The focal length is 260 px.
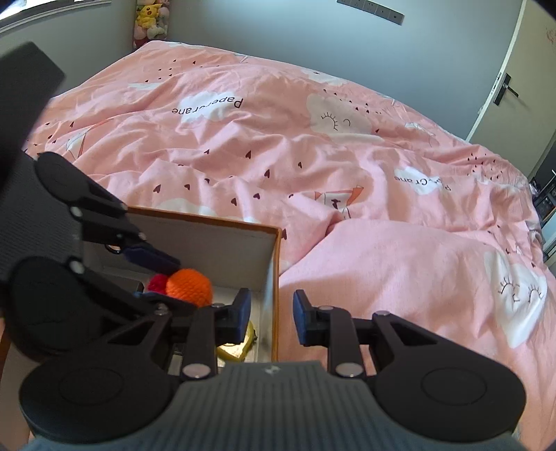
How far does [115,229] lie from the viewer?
14.6 cm

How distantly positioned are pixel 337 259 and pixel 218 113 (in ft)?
1.248

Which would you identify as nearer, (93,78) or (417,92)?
(93,78)

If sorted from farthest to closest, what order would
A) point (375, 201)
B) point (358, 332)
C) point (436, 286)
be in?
point (375, 201) > point (436, 286) > point (358, 332)

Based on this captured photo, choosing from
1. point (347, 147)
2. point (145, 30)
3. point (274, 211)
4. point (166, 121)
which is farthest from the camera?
point (145, 30)

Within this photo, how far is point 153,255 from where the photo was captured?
175 mm

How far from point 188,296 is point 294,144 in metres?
0.360

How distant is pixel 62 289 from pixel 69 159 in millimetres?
421

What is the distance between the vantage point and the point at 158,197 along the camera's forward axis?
319 millimetres

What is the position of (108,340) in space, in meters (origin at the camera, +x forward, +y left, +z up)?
(0.064, 0.051, -0.033)

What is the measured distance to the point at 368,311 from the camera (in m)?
0.228

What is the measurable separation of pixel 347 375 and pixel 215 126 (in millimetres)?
506

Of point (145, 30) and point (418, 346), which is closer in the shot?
point (418, 346)

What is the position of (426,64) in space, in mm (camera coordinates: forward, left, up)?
(1211, -999, 1110)

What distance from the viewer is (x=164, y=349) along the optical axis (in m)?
0.073

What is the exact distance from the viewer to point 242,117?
0.479 m

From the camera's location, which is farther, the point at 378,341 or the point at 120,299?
the point at 120,299

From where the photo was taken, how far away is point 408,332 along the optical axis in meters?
0.075

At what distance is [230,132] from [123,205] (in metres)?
0.323

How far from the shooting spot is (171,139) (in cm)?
44.6

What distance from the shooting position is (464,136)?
1408 mm

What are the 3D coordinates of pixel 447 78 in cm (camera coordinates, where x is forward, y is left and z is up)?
(120.5, -115.6, 103.6)

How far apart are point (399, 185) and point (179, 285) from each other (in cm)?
48.0
